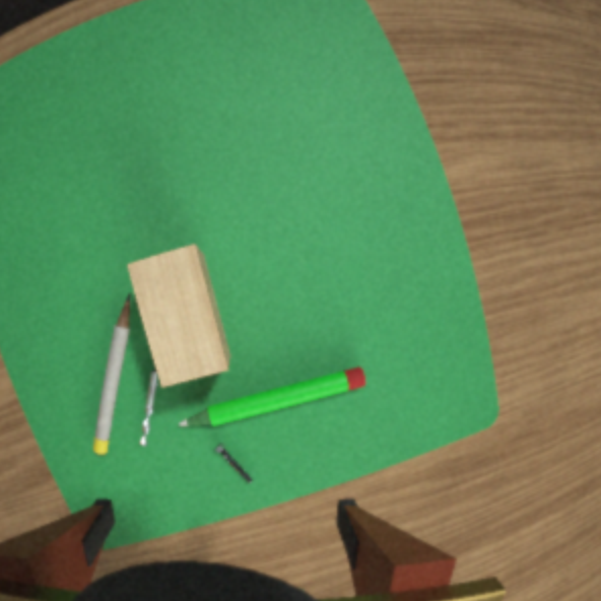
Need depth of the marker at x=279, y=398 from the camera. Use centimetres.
Roughly 28.7 centimetres from the viewpoint.
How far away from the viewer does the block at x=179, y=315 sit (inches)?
The depth is 9.2 inches.
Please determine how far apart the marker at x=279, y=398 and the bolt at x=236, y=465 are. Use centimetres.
About 6.4 centimetres, straight-line.
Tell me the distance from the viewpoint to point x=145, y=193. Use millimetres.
285 millimetres, roughly.
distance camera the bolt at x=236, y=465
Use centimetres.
It's 29.2 centimetres away.
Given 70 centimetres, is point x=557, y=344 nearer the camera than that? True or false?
True.
